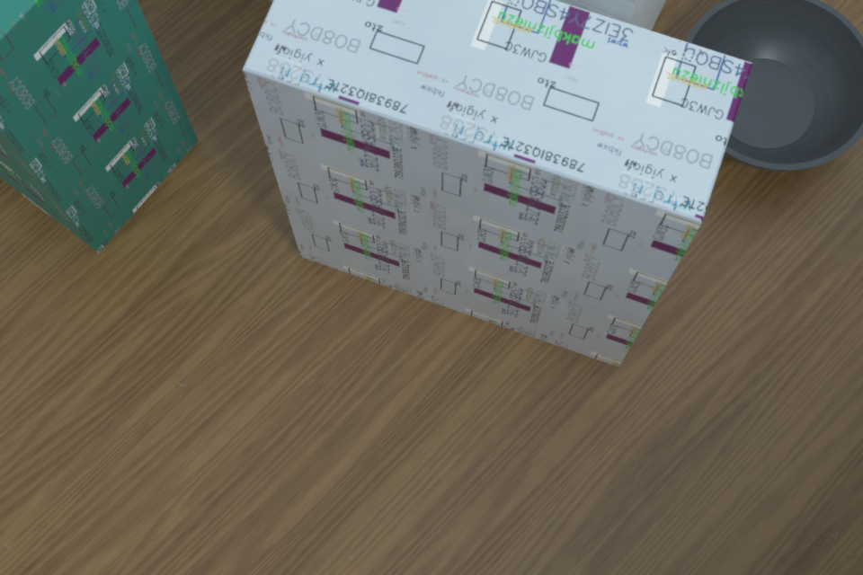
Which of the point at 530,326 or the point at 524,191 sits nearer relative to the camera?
the point at 524,191

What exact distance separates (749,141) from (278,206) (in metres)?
0.233

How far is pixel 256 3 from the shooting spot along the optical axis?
0.659m

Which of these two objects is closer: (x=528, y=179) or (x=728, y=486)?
(x=528, y=179)

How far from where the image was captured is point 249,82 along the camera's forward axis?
43.8 cm

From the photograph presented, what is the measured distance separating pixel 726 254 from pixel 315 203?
0.209 metres

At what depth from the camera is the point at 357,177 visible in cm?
48.7

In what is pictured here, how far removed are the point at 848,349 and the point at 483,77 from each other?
0.269 metres

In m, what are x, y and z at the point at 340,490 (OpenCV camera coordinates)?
(-0.042, 0.093, 0.585)

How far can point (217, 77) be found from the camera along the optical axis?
0.647 metres

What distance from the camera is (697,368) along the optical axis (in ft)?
1.972

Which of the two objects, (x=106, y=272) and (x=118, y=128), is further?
(x=106, y=272)

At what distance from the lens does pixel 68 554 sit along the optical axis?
0.577 metres

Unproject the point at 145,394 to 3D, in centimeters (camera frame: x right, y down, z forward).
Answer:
(-13.3, 5.0, 59.8)

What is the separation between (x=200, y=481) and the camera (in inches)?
23.08

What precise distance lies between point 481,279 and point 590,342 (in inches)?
2.55

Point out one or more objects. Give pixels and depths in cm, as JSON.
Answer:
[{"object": "box", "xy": [495, 154], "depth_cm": 42.1}]

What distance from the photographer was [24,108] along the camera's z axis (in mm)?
485
